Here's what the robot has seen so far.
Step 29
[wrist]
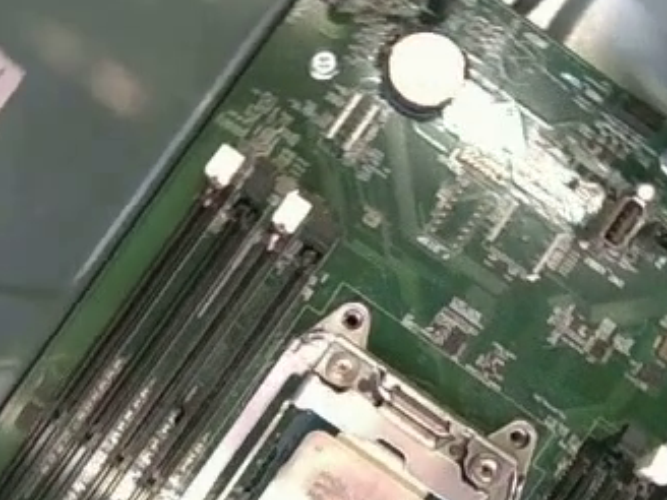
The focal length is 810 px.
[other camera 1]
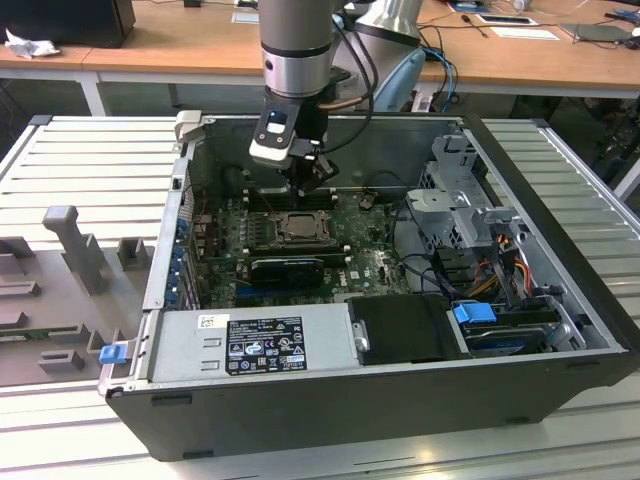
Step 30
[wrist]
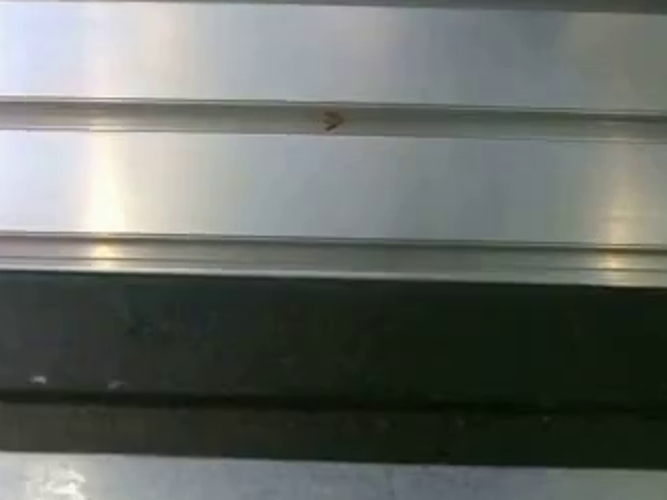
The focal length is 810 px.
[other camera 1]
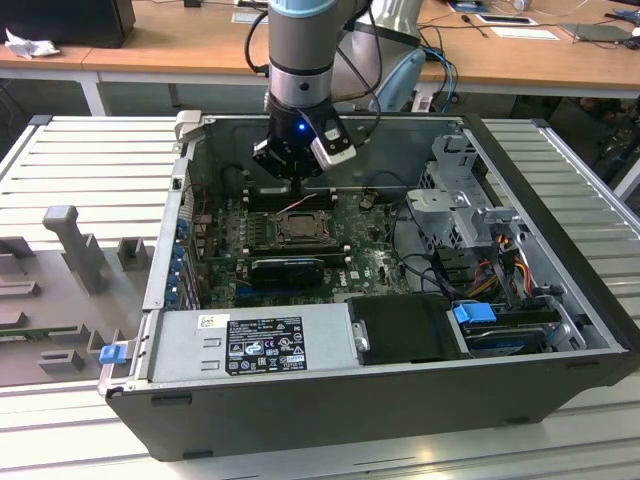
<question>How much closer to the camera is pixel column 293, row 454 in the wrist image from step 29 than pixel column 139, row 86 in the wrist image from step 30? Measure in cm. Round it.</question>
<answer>3 cm</answer>
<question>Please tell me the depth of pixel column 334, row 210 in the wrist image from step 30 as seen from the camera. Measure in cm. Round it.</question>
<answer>Approximately 23 cm</answer>
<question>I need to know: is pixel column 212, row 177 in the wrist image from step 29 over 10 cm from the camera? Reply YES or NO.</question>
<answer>YES</answer>
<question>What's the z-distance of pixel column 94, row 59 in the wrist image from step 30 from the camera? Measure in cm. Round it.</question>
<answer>Approximately 24 cm</answer>
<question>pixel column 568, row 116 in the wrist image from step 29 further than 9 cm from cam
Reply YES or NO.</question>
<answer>YES</answer>
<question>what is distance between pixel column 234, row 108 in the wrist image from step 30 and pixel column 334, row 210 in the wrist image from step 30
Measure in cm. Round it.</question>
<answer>Approximately 4 cm</answer>
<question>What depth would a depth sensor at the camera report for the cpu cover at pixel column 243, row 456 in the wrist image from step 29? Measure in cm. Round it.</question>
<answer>Approximately 21 cm</answer>
